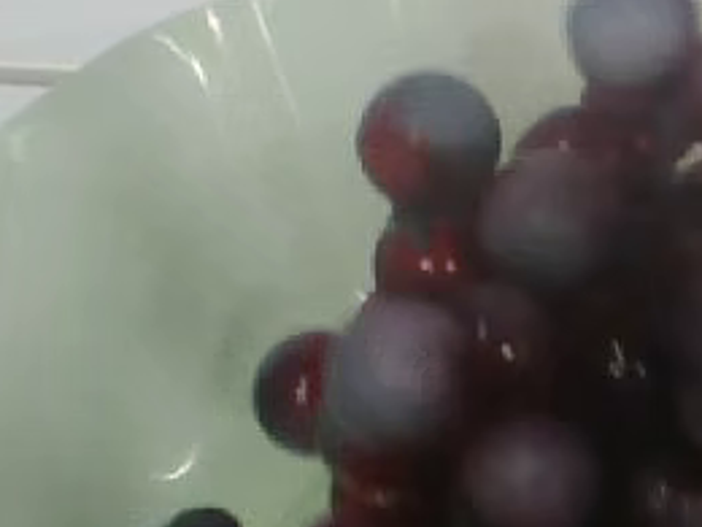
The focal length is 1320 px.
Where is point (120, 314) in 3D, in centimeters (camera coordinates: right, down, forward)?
(-3.7, 0.8, 21.9)

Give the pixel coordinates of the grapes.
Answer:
[679,374]

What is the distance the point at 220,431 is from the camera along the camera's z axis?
229 millimetres

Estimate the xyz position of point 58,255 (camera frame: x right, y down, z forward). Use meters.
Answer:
(-0.045, -0.001, 0.212)

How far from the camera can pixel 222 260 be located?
0.225m

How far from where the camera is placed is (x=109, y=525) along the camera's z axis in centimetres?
21.8

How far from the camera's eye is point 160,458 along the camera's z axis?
0.736ft

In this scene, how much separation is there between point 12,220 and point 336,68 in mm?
57

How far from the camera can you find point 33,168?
0.687 feet

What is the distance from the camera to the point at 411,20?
225 mm

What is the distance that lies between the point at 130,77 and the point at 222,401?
5.7 centimetres

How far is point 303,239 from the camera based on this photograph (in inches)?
8.93

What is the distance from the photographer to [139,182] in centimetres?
21.7

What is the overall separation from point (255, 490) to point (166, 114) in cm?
6.5
